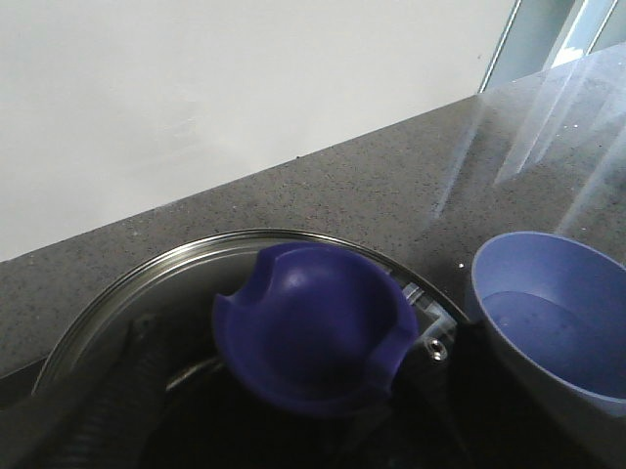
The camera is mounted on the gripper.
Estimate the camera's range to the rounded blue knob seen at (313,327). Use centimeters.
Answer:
14.5 cm.
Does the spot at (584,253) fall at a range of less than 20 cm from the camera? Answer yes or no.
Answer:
No.
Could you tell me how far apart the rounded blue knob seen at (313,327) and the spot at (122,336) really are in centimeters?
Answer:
6.2 cm.
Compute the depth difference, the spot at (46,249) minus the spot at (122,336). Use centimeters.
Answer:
28.9 cm.
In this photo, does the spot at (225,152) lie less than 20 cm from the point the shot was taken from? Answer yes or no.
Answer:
No.
